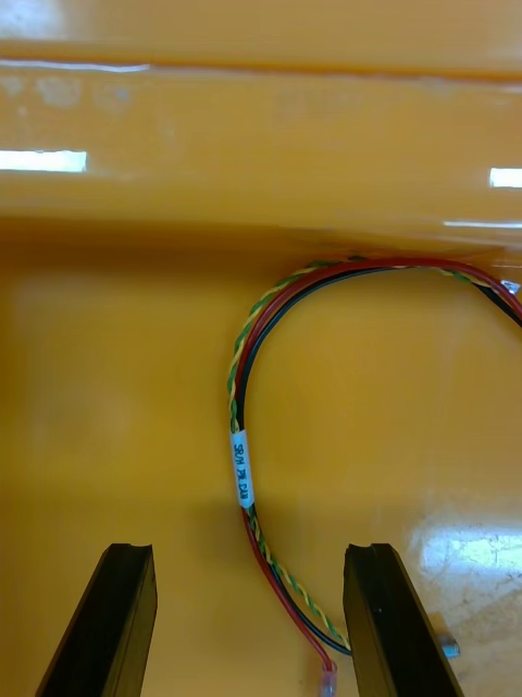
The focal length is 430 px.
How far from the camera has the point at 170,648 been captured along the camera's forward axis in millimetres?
140

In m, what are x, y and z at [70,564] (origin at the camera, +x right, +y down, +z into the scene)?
(-0.057, 0.068, 0.134)

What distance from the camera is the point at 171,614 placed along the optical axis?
137 mm

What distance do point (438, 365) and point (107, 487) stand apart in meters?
0.101

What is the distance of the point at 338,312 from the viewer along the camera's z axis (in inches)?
4.43

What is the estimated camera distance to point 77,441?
0.405 feet

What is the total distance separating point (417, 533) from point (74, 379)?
0.110 meters

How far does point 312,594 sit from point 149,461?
0.219 ft

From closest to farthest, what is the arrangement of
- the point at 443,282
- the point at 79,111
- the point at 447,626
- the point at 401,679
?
the point at 79,111
the point at 401,679
the point at 443,282
the point at 447,626

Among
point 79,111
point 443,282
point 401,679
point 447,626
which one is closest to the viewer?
point 79,111

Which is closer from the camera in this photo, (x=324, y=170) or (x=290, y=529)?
(x=324, y=170)

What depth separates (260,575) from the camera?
0.435 feet

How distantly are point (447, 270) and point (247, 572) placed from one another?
0.106 meters

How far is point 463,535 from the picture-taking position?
0.419ft

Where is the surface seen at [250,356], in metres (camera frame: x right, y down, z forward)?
(0.000, 0.002, 0.116)

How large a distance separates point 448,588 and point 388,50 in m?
0.146

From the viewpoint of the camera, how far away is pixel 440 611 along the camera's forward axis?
135 mm

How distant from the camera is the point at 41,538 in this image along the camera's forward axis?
13.2 cm

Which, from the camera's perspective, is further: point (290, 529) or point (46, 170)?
point (290, 529)

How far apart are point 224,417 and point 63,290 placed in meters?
0.055

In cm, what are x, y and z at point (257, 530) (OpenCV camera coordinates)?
(0.2, 5.4, 12.8)

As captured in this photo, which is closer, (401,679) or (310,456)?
(401,679)

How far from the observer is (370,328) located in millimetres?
113
